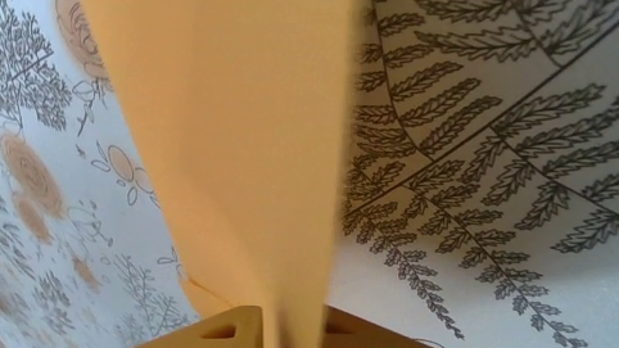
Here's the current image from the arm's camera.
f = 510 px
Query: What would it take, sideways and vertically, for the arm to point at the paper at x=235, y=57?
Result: 0.7 centimetres to the left and 4.7 centimetres up
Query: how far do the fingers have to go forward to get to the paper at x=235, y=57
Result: roughly 1.5 centimetres
